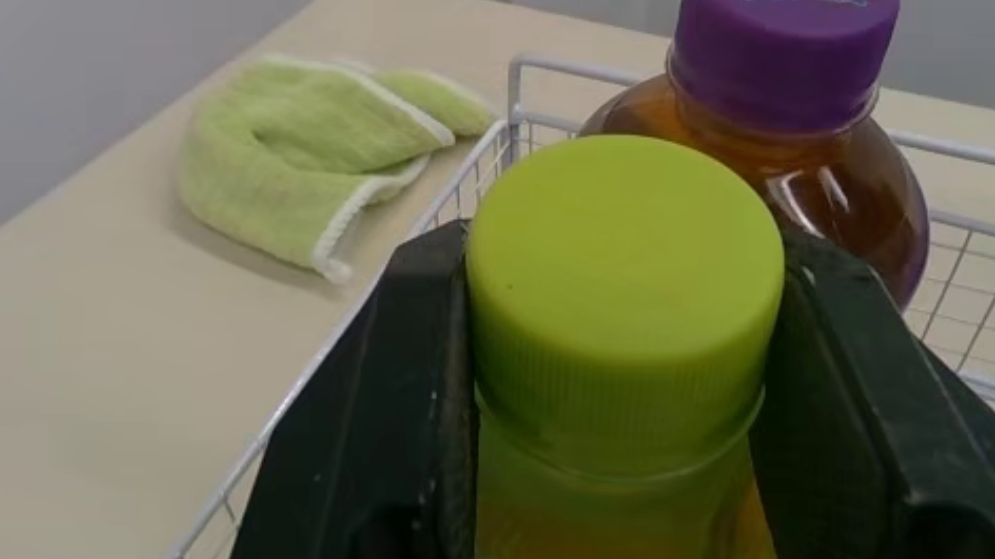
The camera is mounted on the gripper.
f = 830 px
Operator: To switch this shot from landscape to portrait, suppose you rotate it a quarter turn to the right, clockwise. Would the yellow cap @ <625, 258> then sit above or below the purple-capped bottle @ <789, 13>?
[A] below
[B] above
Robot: [B] above
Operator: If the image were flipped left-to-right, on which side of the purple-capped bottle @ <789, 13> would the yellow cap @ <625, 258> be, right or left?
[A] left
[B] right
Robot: [B] right
